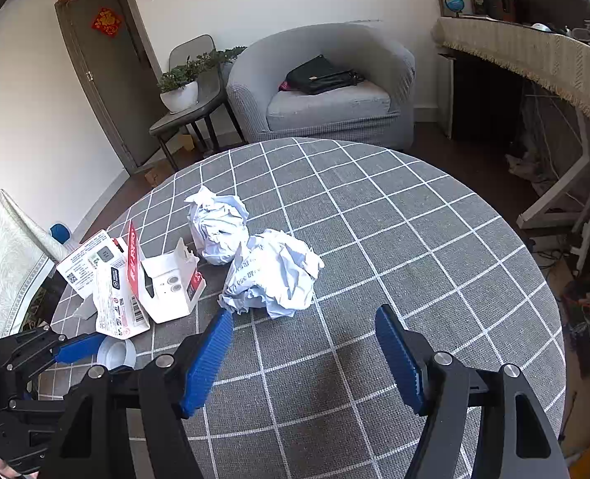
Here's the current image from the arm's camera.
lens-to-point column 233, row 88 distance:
76.4 cm.
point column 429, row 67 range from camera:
106.6 cm.
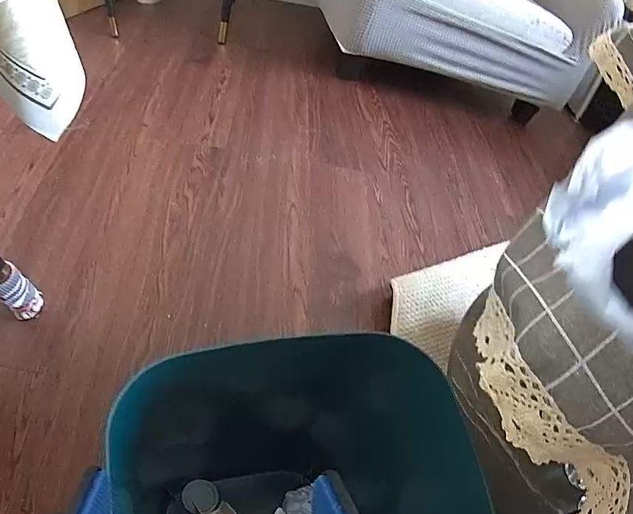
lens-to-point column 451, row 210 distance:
89.3 cm.
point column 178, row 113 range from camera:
89.8 cm.
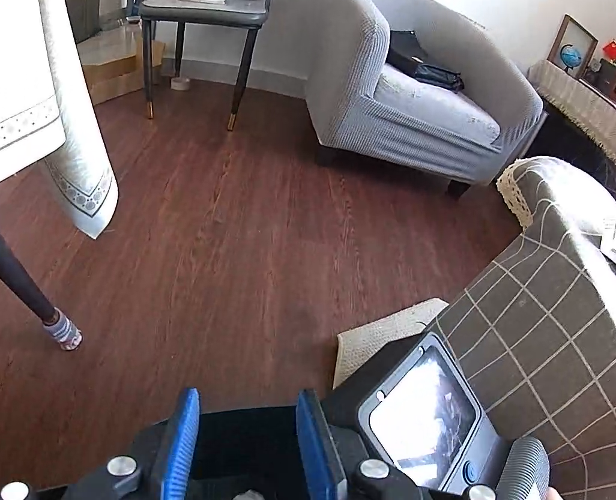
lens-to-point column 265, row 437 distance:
37.6 cm.
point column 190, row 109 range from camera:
129.0 cm.
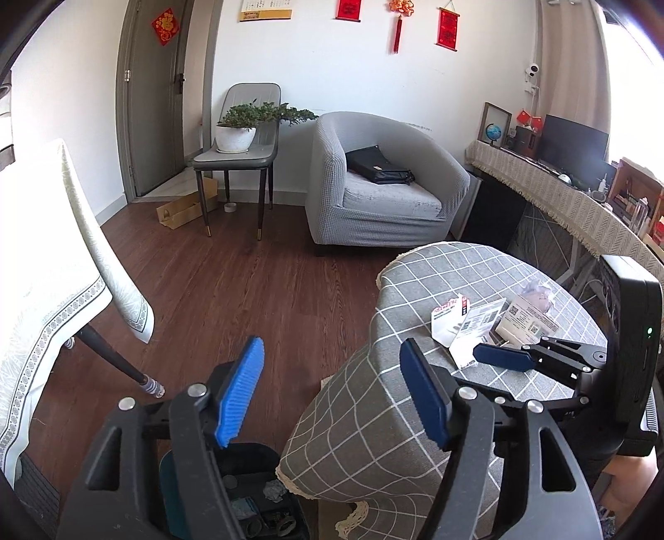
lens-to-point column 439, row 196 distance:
110.0 cm.
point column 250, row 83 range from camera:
113.9 cm.
